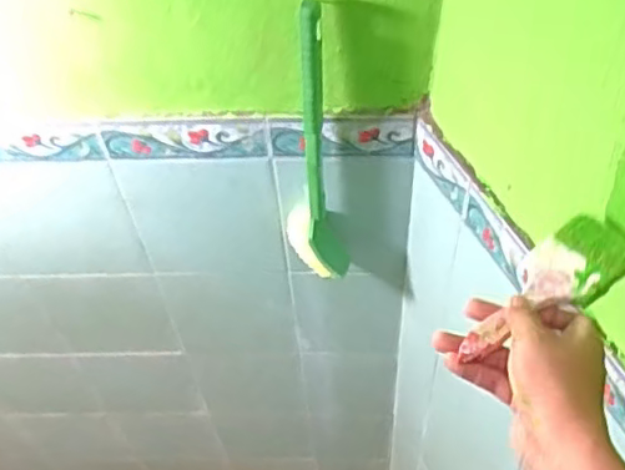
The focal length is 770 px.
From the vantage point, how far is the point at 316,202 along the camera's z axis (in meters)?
0.985

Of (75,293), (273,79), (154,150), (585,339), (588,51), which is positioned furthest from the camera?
(75,293)

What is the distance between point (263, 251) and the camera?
1.144 m

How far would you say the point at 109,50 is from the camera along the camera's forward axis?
0.856 metres

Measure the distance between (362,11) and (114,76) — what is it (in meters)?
0.301

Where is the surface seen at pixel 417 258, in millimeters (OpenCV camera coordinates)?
(152, 34, 1107)

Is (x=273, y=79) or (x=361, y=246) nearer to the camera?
(x=273, y=79)

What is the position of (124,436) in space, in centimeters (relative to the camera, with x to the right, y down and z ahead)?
(-42.3, 45.4, 173.5)

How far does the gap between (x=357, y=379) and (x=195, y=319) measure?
34.8 cm

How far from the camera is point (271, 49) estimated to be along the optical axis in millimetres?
827

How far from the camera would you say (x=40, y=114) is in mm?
929

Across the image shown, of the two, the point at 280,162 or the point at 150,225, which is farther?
the point at 150,225

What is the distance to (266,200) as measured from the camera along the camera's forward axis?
40.84 inches

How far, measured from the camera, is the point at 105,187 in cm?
101.7

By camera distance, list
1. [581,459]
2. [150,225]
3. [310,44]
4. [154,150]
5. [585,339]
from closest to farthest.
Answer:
[581,459] → [585,339] → [310,44] → [154,150] → [150,225]

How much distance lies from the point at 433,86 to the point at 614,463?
1.726ft

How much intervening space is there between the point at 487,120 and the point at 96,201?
1.776 ft

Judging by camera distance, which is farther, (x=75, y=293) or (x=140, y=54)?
(x=75, y=293)

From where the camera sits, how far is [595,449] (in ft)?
1.438

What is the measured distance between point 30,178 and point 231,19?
387 mm

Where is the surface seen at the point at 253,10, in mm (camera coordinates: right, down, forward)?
(-60, -231, 788)

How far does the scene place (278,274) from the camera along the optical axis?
1.188 m

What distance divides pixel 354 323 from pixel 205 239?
31.5 cm
